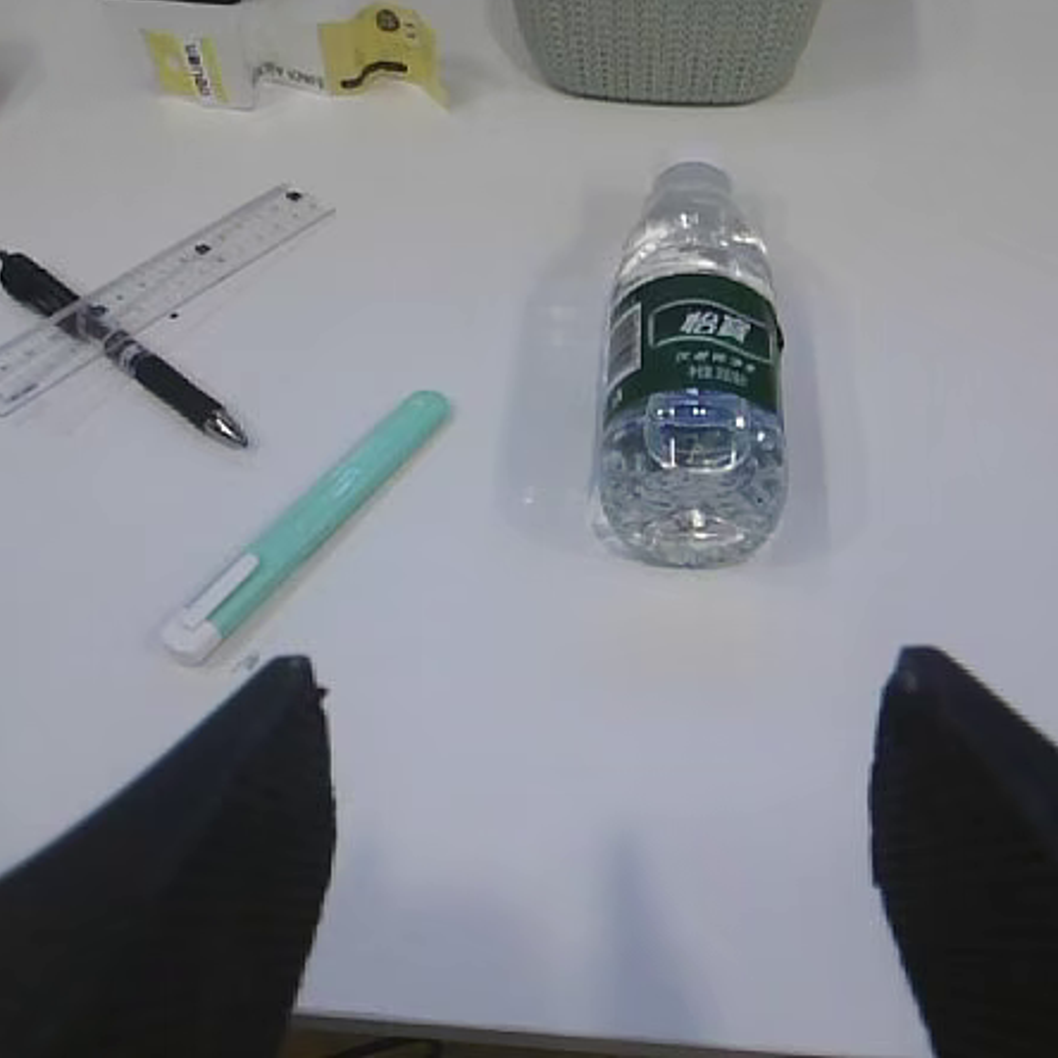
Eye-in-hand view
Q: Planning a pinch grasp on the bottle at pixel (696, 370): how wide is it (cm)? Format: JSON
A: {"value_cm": 6}
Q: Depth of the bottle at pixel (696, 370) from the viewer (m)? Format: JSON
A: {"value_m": 0.37}
